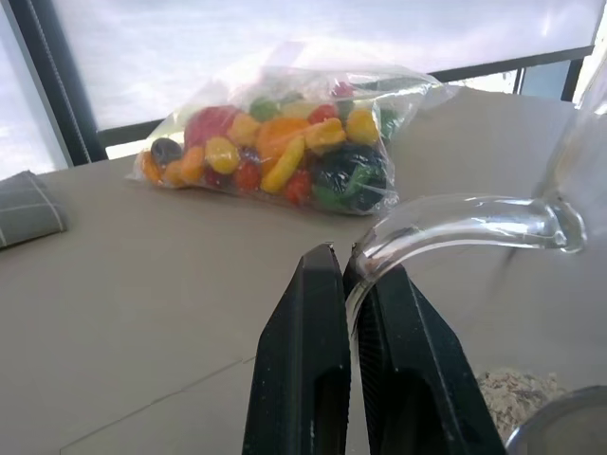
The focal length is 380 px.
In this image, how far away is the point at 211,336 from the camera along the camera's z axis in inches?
7.98

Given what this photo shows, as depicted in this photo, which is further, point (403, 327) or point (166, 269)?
point (166, 269)

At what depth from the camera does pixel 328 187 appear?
28.9 centimetres

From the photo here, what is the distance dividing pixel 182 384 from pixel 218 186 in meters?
0.204

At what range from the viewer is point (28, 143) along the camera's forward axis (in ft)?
1.968

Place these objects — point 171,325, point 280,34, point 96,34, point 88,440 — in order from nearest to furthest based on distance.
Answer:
point 88,440
point 171,325
point 96,34
point 280,34

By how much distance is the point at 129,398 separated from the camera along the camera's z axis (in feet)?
0.568

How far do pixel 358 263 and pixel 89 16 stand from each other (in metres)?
0.683

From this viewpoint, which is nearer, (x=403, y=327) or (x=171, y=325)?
(x=403, y=327)

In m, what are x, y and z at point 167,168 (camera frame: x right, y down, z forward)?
(-0.131, -0.059, 0.362)

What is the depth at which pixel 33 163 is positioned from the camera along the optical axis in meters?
0.612

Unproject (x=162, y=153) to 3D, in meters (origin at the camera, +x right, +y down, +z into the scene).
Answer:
(-0.137, -0.074, 0.365)

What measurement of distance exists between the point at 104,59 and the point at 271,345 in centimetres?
69.2

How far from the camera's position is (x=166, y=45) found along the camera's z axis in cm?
63.9

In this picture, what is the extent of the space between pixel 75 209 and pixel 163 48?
40.6cm

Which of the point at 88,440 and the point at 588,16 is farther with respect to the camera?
the point at 588,16

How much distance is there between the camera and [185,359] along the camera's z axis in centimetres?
19.1

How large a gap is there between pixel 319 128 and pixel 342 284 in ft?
0.834

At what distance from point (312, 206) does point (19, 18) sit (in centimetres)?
54.0

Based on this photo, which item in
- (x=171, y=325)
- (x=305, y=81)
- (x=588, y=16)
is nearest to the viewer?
(x=171, y=325)

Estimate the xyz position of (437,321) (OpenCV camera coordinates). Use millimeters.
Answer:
(24, 17, 68)

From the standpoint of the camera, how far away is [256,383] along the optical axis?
60 mm

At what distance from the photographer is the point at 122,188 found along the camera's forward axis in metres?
0.396
